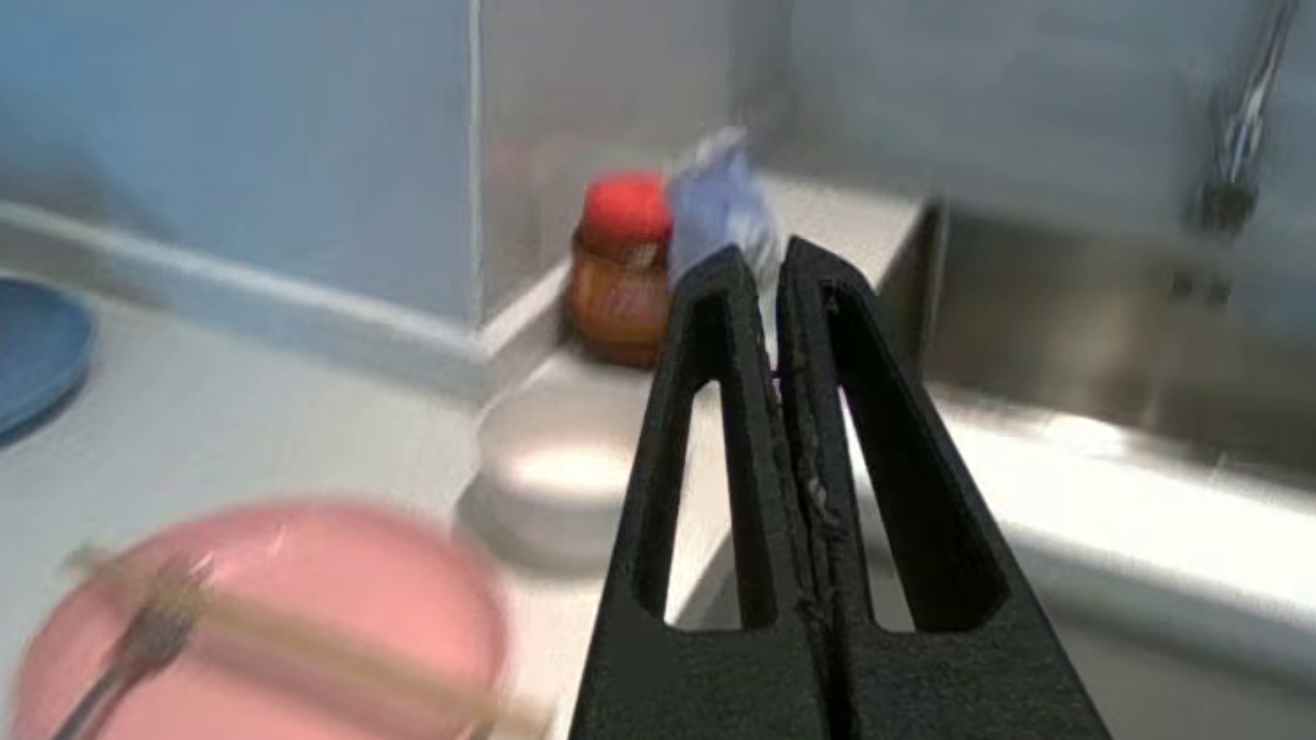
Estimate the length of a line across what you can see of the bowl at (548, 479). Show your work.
Physical span ≈ 10.4 cm
Edge pixels: (530, 562), (571, 375)
Apparent span = √((571 - 530)² + (562 - 375)²) = 191 px
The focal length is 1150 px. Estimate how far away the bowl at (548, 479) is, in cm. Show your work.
Distance from the camera = focal length · physical span / apparent span = 1150 · 10.4 / 191 = 62.6 cm
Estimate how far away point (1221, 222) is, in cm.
102.5
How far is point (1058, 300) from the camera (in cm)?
105.4
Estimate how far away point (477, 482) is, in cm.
64.5
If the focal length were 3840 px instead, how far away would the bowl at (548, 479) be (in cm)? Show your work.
Distance from the camera = focal length · physical span / apparent span = 3840 · 10.4 / 191 = 209.1 cm
